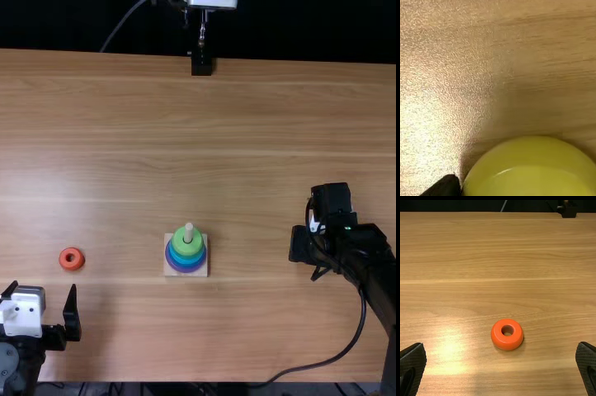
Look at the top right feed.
In camera coordinates, pixel x=409, y=110 has a depth of 0.104 m.
From where the picture was taken, pixel x=462, y=107 is about 0.101 m away.
The estimated distance from pixel x=401, y=6 to pixel x=429, y=101 is 0.033 m.
Pixel x=401, y=6 sits 0.096 m from the camera.
